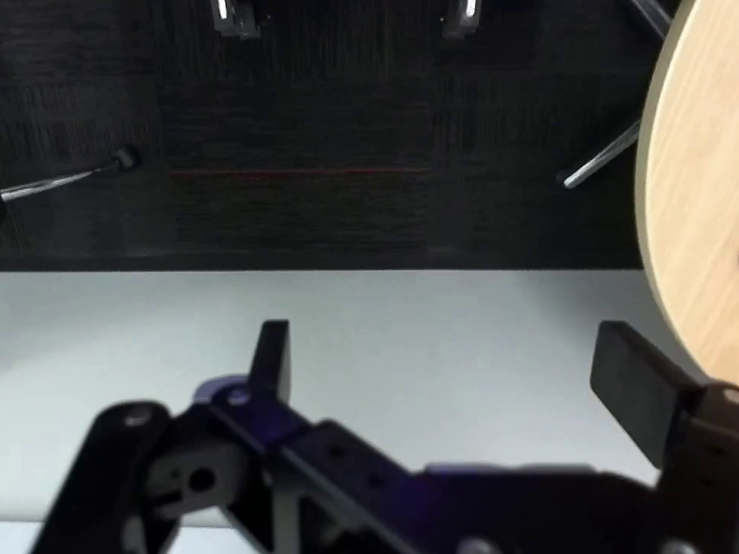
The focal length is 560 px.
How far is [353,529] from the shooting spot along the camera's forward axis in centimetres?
8.0

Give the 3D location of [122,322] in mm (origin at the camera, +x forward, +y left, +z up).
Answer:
(1062, 476, -87)

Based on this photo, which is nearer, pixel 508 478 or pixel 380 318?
pixel 508 478

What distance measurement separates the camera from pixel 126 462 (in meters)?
0.092

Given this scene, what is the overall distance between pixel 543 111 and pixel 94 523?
1313mm

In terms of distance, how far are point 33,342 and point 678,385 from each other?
1103mm

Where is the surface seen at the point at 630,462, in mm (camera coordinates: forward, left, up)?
(709, -316, -227)

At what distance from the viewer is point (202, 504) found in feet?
0.376

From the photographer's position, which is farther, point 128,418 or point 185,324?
point 185,324

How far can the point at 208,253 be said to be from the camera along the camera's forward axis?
1391 mm

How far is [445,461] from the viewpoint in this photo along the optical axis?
707mm

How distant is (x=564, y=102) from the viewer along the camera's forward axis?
49.34 inches

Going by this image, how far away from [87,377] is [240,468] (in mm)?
889

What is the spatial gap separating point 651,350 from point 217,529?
0.567 metres

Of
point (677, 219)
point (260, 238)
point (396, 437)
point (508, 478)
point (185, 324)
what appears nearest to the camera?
point (508, 478)

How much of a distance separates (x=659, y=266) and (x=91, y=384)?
2.625ft

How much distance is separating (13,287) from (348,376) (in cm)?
86.0

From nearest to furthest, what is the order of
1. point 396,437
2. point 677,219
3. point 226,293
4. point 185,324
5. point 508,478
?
point 508,478 → point 677,219 → point 396,437 → point 185,324 → point 226,293

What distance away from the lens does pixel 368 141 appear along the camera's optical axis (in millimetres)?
1285

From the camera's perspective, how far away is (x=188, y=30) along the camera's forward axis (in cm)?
119.2

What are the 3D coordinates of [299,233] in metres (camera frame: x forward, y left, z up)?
(1.371, 0.171, 0.106)

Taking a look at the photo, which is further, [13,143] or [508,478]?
[13,143]

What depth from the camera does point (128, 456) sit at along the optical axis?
0.094m
